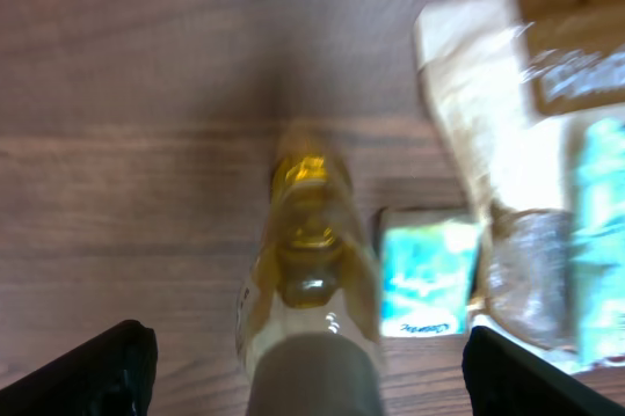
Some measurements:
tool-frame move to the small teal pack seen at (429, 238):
7 cm right, 3 cm down and 10 cm forward
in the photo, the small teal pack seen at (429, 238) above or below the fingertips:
above
